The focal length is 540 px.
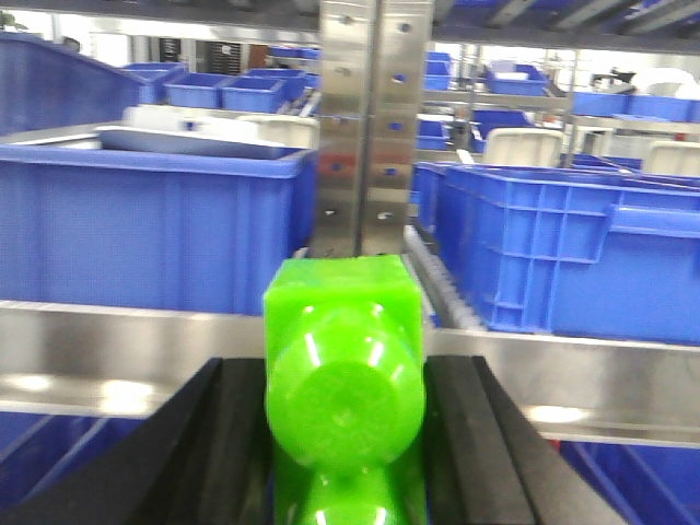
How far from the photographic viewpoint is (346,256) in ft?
1.979

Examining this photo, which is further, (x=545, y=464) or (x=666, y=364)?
(x=666, y=364)

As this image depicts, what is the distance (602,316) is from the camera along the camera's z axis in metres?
0.540

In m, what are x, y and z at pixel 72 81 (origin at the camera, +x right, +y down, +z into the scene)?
(-0.472, -0.282, 0.960)

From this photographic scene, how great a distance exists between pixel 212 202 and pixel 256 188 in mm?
42

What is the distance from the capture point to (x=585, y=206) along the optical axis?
51.2 cm

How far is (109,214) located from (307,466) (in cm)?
45.4

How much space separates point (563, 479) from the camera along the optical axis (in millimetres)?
74

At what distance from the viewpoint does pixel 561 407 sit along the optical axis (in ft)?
1.618

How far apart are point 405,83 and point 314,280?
0.491 meters

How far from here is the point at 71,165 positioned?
0.475m

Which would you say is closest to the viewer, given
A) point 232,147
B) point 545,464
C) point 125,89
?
point 545,464

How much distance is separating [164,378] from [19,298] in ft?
0.522

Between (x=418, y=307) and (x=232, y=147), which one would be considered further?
(x=232, y=147)

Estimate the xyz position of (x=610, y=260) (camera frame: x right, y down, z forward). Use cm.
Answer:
(26.5, 2.1, 52.5)

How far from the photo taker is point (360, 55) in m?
0.534

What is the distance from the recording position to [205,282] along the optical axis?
50.8cm

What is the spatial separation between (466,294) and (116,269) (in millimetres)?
409

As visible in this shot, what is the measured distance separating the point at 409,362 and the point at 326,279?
23 mm

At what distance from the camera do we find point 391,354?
0.292 feet

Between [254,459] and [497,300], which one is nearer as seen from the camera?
[254,459]

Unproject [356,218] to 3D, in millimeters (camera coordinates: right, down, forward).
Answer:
(20, -23, 578)

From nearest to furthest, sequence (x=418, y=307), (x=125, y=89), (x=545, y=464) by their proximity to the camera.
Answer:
(x=545, y=464), (x=418, y=307), (x=125, y=89)
